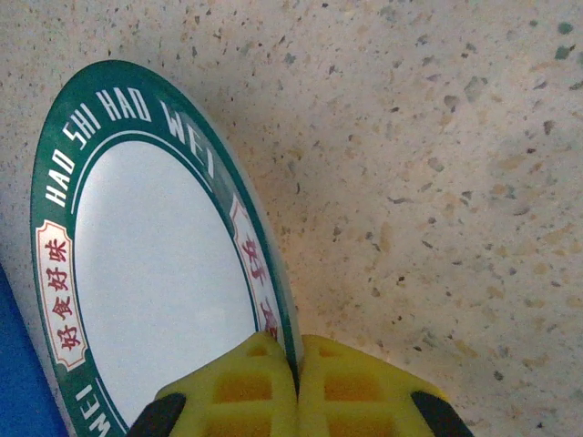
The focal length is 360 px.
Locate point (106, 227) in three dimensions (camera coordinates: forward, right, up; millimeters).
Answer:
(162, -85, -2)

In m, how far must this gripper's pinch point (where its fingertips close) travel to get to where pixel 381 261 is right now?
0.03

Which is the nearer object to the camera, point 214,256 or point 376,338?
point 376,338

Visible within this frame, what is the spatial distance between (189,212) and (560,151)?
10.9cm

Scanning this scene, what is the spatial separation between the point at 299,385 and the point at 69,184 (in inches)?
6.01

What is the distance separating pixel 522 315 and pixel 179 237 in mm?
110

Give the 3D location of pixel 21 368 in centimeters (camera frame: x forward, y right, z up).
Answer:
(22.6, -17.4, -9.4)

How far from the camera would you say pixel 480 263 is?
84mm

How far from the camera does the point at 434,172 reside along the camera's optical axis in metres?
0.09

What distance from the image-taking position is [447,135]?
0.280ft

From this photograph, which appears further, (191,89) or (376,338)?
(191,89)

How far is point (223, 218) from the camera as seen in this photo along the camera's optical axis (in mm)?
119

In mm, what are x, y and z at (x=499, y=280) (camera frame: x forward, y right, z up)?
(82, 48, -14)

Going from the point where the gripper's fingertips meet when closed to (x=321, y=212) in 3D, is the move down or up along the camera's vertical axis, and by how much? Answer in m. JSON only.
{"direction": "up", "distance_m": 0.037}

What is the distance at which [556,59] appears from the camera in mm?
73

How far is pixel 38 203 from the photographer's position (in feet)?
0.57

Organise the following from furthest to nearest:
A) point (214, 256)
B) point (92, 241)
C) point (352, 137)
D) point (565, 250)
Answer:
point (92, 241) > point (214, 256) > point (352, 137) > point (565, 250)

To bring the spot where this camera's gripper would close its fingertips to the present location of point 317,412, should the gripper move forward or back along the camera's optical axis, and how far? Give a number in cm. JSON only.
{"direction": "back", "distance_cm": 3.6}

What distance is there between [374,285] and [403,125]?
0.143ft

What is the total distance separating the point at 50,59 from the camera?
189mm

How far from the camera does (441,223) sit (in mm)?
88

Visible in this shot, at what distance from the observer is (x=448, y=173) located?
0.09 meters

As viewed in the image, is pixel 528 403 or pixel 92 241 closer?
pixel 528 403

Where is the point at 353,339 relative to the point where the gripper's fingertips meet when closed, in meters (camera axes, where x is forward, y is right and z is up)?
(0.012, 0.017, 0.000)

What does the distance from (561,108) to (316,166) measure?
59 millimetres

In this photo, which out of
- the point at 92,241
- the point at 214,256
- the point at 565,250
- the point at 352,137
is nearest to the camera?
the point at 565,250

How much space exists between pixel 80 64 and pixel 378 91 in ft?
0.51
